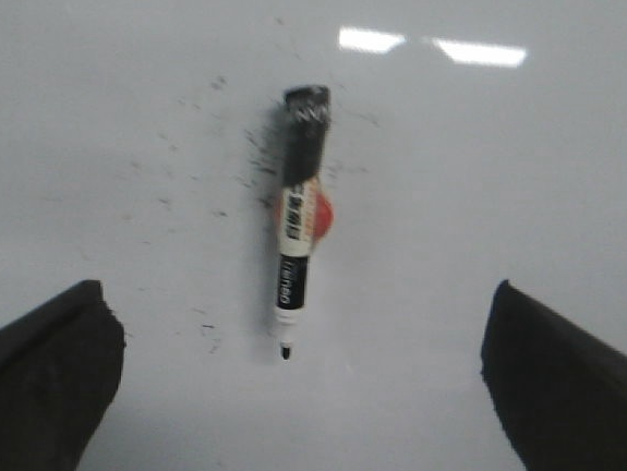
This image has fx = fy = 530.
(1) What is the distance between the camera and the point at (543, 57)? No need to be exact. Tell me briefly.
Solution: About 10 in.
(2) Along the viewing direction, how far away is the point at (70, 268)? No need to be exact. Tell me briefly.
Solution: Estimated at 11 in.
(3) Need to know the nearer one: the point at (482, 38) or the point at (253, 457). Tell me briefly.
Solution: The point at (482, 38) is closest.
(4) What's the depth to the point at (396, 120)? No need to be exact. Tell me briefly.
Solution: Somewhere near 10 in.
(5) What's the straight distance from the point at (494, 252) over to the point at (314, 348)? No need to be exact. Tell me briefly.
Solution: roughly 4 in
(6) Distance of the point at (70, 268) relative to the point at (396, 120)? No need to be exact. Tell me briefly.
Solution: Close to 7 in.
(7) How far would I have to move to get from the point at (543, 57) to the point at (253, 457) in a straight line? No need to be exact. Tell me briefly.
Solution: Close to 11 in.
